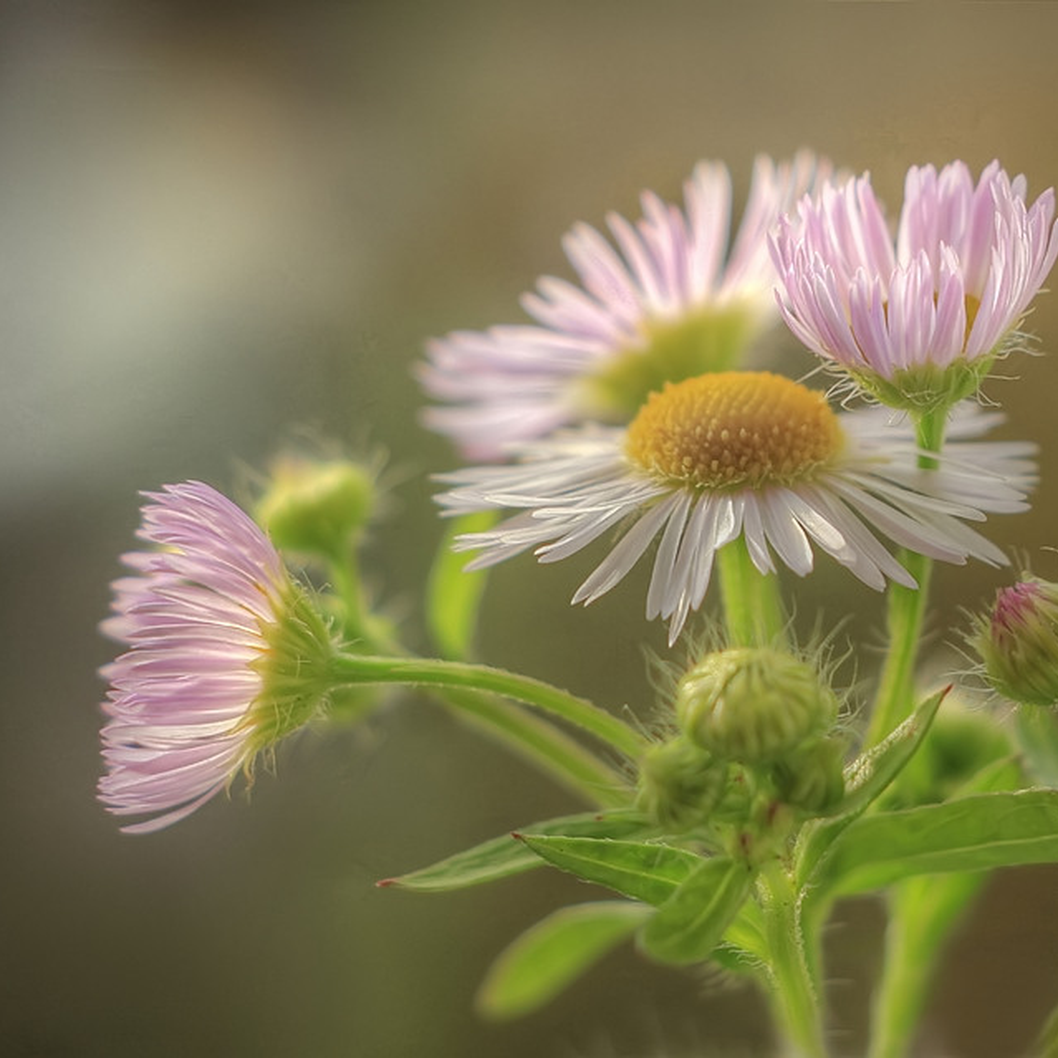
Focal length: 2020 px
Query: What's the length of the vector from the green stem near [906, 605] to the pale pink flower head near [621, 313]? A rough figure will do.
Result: About 2 cm, straight-line.
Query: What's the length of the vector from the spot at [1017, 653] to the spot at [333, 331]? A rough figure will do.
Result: About 6 cm, straight-line.
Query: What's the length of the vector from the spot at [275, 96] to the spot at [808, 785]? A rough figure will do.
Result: About 7 cm, straight-line.
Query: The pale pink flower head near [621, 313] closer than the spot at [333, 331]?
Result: Yes
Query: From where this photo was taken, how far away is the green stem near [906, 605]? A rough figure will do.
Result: Roughly 7 cm.
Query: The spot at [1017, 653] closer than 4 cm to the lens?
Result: No
